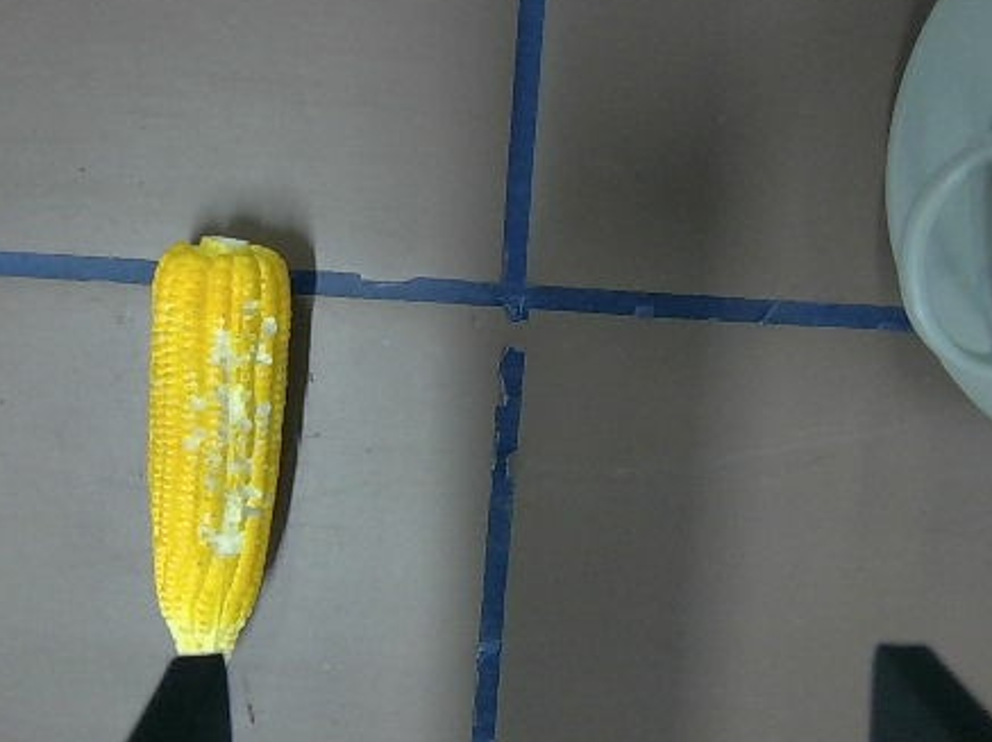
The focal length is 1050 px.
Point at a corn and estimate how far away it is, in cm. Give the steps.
Position in the image: (219, 291)
Endpoints: (149, 444), (278, 449)
Span in the image = sqrt((278 - 149)**2 + (449 - 444)**2) = 129 px
Real span ~ 4.8 cm
Depth = focal length * real span / span in the image = 1050 * 4.8 / 129 = 39.1 cm
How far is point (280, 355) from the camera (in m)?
0.40
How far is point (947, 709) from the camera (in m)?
0.13
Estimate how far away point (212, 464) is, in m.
0.39
